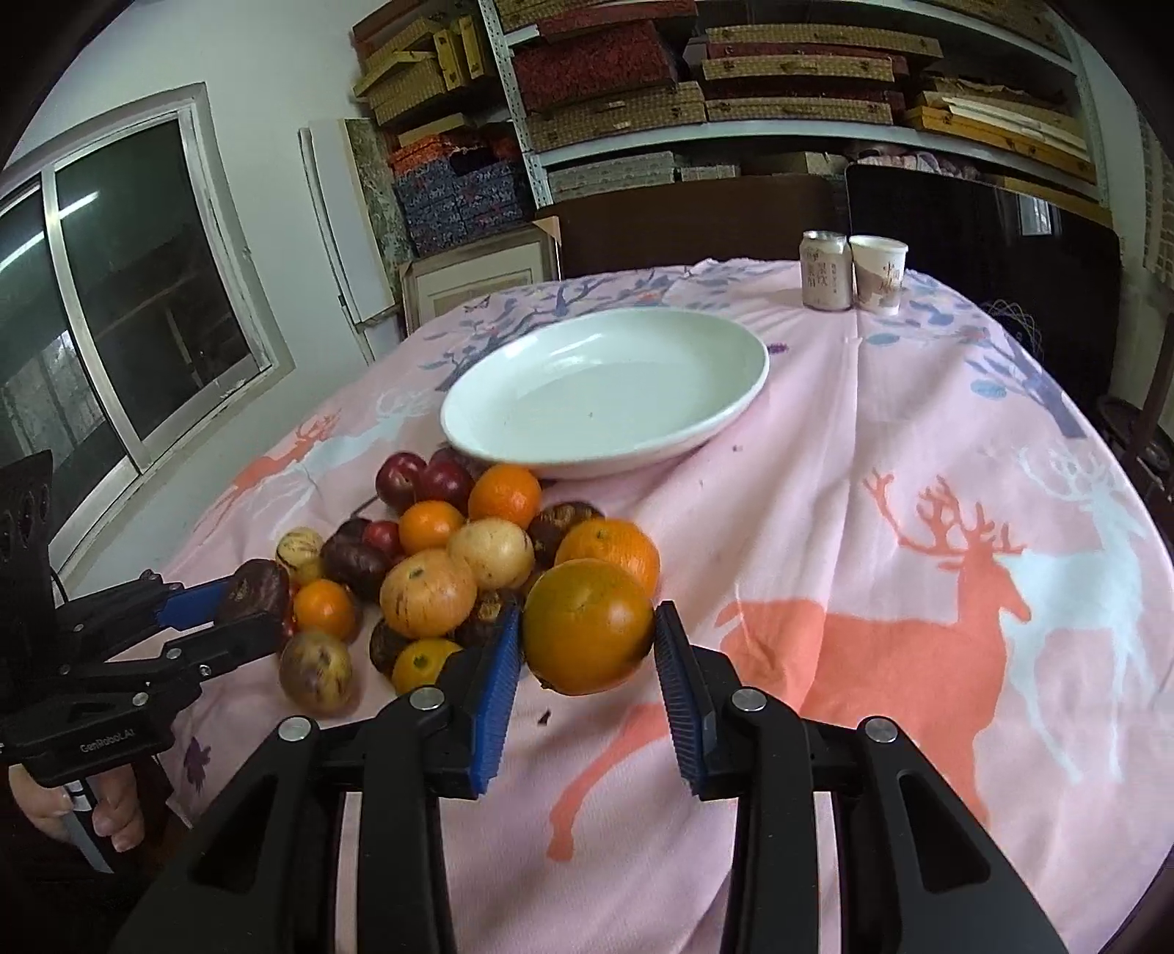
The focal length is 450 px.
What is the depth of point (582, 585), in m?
0.110
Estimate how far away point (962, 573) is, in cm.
15.9
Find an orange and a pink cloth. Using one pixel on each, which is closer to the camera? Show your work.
Orange: at (585, 617), depth ≈ 10.5 cm
Pink cloth: at (910, 534), depth ≈ 18.4 cm
Comparison: 10.5 < 18.4
Answer: orange
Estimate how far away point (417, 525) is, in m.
0.241
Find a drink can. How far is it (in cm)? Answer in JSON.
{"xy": [825, 253], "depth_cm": 40.1}
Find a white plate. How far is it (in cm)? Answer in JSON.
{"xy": [621, 389], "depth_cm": 35.8}
